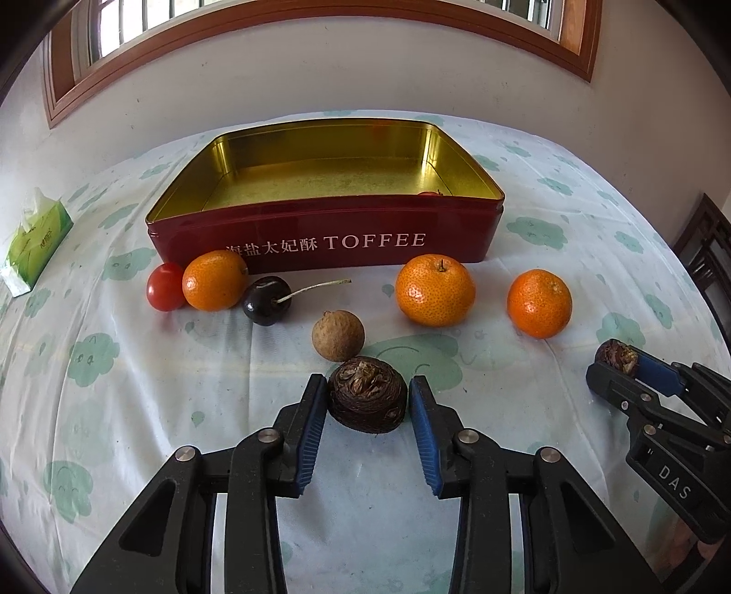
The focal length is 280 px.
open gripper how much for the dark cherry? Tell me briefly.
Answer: About 1 inch.
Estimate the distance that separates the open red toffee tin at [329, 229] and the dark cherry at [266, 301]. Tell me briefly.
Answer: About 2 inches apart.
